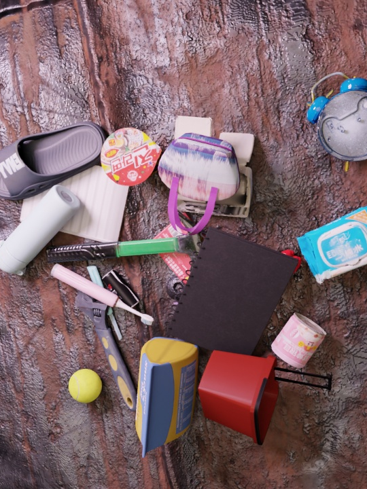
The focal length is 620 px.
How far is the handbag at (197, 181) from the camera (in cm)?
105.6
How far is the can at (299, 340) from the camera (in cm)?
110.0
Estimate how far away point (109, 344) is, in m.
1.214
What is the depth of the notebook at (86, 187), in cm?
122.5
